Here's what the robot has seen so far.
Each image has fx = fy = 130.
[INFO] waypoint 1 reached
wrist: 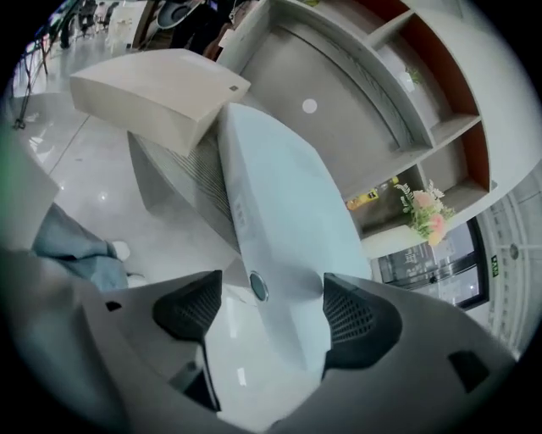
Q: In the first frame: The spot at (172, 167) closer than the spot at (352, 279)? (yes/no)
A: no
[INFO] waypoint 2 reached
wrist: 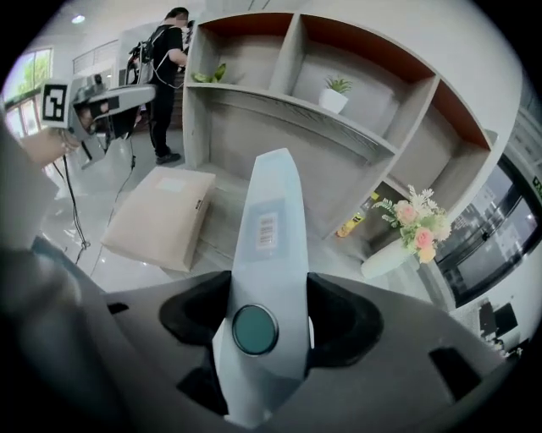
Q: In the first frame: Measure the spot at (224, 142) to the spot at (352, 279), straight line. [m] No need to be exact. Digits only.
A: 0.20
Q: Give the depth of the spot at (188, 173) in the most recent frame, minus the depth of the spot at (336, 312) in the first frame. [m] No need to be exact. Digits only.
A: 0.32
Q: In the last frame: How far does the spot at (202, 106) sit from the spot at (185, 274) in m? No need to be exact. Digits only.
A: 0.56
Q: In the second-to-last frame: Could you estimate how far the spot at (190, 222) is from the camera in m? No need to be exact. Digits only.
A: 0.72
